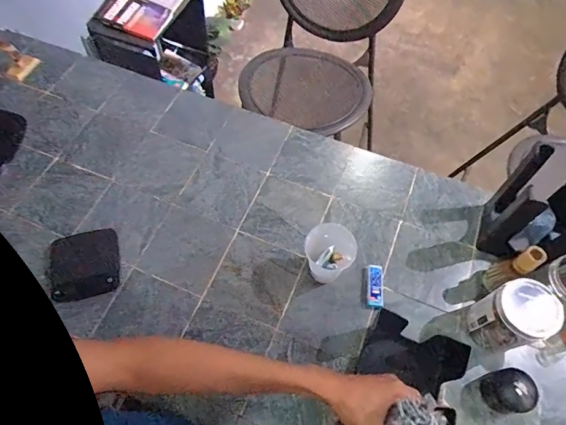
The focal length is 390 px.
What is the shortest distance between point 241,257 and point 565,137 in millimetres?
1136

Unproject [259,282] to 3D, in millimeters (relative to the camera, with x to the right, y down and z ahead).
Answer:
(-45, 132, 732)

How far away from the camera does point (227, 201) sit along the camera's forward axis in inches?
32.07

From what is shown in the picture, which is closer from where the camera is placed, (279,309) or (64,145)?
(279,309)

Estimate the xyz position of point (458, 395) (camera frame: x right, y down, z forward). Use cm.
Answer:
(29.2, 30.3, 64.3)

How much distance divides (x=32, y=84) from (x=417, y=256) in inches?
40.36

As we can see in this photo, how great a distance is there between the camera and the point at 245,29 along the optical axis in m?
2.614

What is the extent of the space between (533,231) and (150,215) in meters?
0.744

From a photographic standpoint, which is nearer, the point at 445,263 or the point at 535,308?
the point at 535,308

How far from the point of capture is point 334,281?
0.736 metres

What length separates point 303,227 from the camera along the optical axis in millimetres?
790

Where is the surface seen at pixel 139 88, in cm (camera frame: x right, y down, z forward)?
(-36.0, -30.9, 97.0)

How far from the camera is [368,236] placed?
0.780 meters

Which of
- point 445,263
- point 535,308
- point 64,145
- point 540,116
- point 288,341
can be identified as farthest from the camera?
point 540,116

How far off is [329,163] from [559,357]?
1.838ft

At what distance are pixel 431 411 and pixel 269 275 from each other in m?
0.369

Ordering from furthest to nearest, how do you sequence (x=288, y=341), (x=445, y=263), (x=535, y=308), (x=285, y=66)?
(x=285, y=66) → (x=445, y=263) → (x=288, y=341) → (x=535, y=308)

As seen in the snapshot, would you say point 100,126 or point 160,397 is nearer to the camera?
point 160,397

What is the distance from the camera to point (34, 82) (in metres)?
1.007

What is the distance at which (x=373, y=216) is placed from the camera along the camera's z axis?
80.8cm

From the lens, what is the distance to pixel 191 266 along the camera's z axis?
75.3 cm

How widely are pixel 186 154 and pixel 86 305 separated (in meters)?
0.370

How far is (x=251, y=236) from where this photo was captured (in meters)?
0.786
